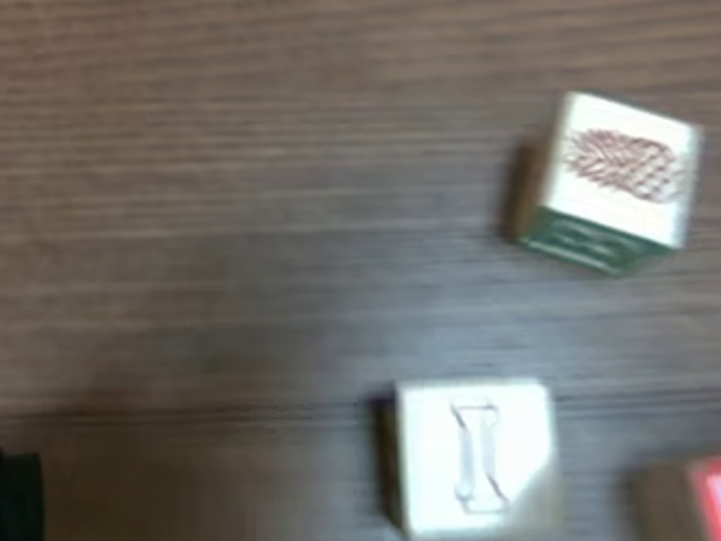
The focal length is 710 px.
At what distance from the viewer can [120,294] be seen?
0.173 metres

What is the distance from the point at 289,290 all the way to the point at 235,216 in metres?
0.024

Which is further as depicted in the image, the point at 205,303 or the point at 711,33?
the point at 711,33

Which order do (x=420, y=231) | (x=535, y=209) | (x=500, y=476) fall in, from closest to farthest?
1. (x=500, y=476)
2. (x=535, y=209)
3. (x=420, y=231)

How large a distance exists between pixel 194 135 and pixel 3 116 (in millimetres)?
51

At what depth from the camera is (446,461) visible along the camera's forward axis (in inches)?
5.47

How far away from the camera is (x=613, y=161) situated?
15.5cm

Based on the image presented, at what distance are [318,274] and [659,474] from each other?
0.095 meters

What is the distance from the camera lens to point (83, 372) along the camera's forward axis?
0.168 m

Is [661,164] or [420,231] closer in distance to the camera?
[661,164]

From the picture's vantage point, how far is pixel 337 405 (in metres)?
0.170

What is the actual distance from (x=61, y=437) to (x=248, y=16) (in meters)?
0.120

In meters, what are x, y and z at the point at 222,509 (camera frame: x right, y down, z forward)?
(-0.031, 0.054, 0.163)

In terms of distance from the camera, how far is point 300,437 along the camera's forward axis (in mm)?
168

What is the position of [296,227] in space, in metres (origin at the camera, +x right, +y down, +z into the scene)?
(-0.016, -0.011, 0.180)

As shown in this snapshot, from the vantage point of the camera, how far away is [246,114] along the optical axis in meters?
0.187

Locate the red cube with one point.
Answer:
[715,520]

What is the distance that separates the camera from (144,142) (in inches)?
7.21
